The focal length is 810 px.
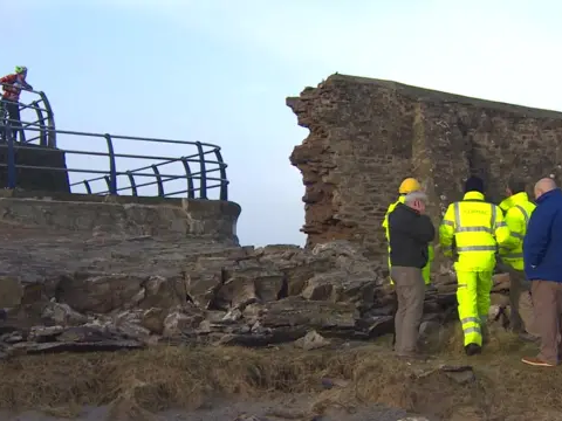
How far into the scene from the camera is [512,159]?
13.7 meters

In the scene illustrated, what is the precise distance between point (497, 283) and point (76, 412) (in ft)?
15.9

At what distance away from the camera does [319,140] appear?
12.6m

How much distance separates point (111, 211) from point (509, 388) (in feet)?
17.3

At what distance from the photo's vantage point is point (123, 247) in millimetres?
8276

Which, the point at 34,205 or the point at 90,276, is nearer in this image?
the point at 90,276

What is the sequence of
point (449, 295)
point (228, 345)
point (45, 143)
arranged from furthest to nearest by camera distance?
1. point (45, 143)
2. point (449, 295)
3. point (228, 345)

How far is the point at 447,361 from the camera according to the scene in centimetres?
650

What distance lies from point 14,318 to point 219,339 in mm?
1698

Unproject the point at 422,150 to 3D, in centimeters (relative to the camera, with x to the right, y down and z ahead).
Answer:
(222, -95, 1278)

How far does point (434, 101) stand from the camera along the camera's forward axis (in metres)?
13.0

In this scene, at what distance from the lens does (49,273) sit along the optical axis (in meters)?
7.17

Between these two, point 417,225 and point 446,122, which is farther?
point 446,122

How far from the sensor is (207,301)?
7.57 metres

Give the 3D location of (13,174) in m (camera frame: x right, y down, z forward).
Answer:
(-3.12, -0.42, 9.35)

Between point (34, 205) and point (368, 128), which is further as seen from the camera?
point (368, 128)

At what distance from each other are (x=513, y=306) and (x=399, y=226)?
1836mm

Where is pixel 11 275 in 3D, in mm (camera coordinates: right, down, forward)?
(-2302, 554, 6844)

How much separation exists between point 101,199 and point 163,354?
422cm

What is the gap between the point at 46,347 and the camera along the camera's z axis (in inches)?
235

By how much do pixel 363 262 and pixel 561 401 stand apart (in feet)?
10.3

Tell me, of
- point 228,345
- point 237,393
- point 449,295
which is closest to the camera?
point 237,393

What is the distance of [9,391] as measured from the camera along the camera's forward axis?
202 inches
